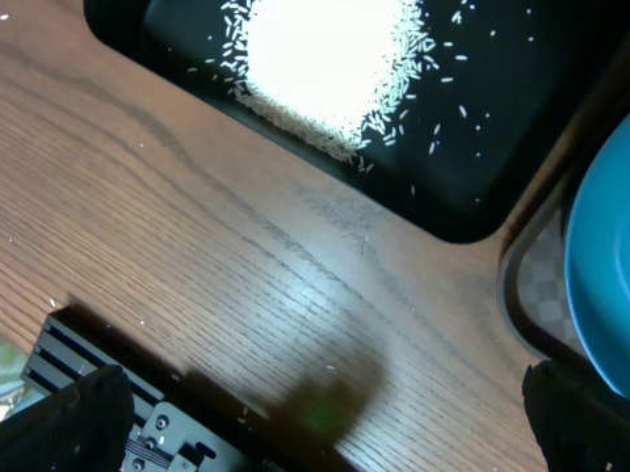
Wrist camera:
> Camera-to-spot at (322, 240) range? In cm, please. Return JSON.
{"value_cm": 27.9}
> Please report the distance between the lens and the spot at (580, 209). In cm, please. Return JSON.
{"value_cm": 22.3}
> Range to the spot at (122, 359)? In cm, please. Return JSON.
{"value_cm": 30.8}
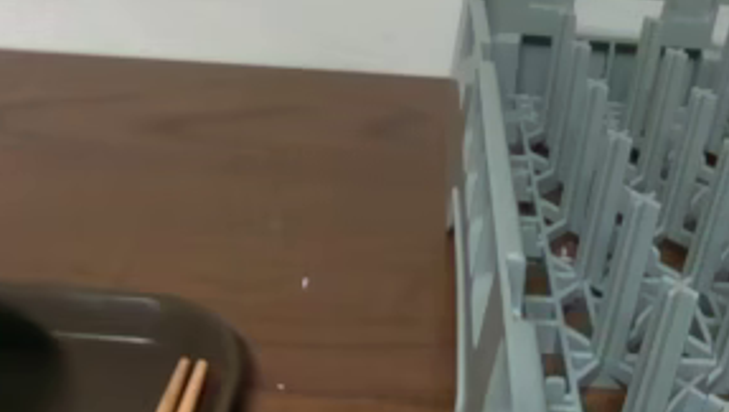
> Camera-to-spot at (562, 24) range? In cm, please. Return JSON.
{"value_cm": 52.2}
> Please report the distance between the lens and the spot at (334, 316). In cm, please. Return JSON.
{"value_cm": 38.0}
> Range to the spot at (290, 268)? In cm, please. Return JSON.
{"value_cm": 41.1}
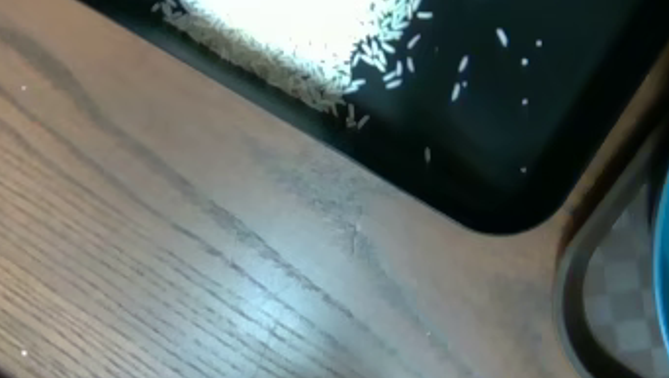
> Camera-to-spot at (206, 363) range? In cm, please. Return JSON.
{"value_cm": 28.7}
> Please report the distance between the lens and the spot at (81, 192). In cm, please. Return JSON.
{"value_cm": 29.0}
> Range to the spot at (87, 192)? In cm, please. Return JSON.
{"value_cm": 28.9}
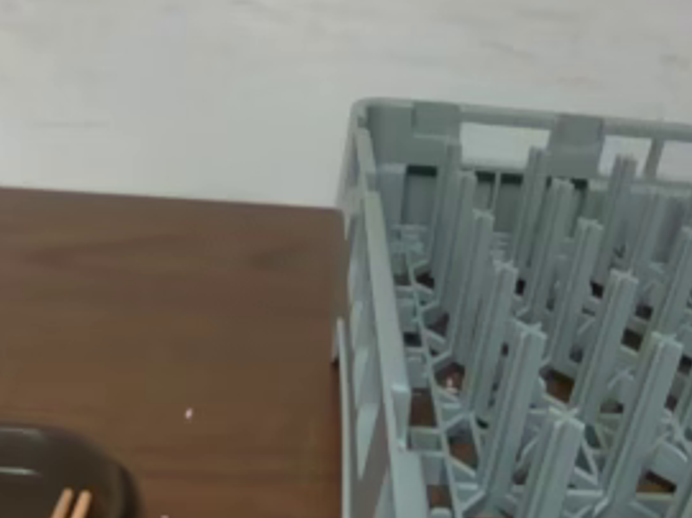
> Camera-to-spot at (210, 302) range? In cm, please. Return JSON.
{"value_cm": 48.3}
> Please report the distance between the lens and the spot at (259, 299). In cm, please. Return JSON.
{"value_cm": 49.1}
> Range to the spot at (471, 169)? In cm, please. Return JSON.
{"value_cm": 52.9}
